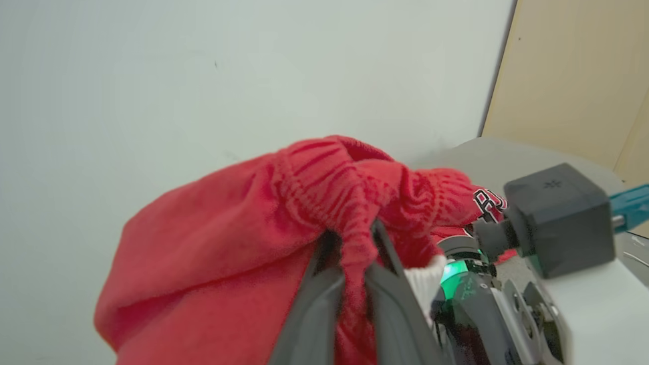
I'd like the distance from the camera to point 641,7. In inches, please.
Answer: 38.5 in
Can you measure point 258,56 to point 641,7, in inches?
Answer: 49.6 in
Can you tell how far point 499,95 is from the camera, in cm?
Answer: 135.6 cm
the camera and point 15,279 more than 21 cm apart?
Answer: yes
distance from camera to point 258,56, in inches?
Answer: 24.0 in
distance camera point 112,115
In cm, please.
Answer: 46.5 cm
